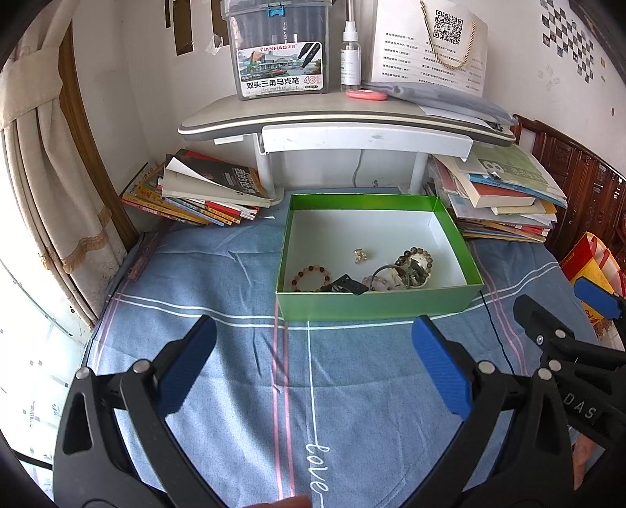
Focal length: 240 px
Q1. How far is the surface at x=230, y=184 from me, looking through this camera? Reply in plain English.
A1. The surface at x=230, y=184 appears at a camera distance of 17.1 inches.

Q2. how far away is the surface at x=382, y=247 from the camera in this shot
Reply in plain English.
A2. Seen from the camera, the surface at x=382, y=247 lies at a depth of 16.2 inches.

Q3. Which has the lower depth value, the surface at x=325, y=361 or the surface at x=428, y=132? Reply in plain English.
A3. Looking at the surface at x=325, y=361 and the surface at x=428, y=132, the camera sits closer to the surface at x=428, y=132.

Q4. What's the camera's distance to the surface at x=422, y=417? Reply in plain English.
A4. Seen from the camera, the surface at x=422, y=417 lies at a depth of 8.4 inches.

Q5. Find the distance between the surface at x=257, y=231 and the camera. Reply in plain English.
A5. The scene depth at the surface at x=257, y=231 is 17.1 inches.

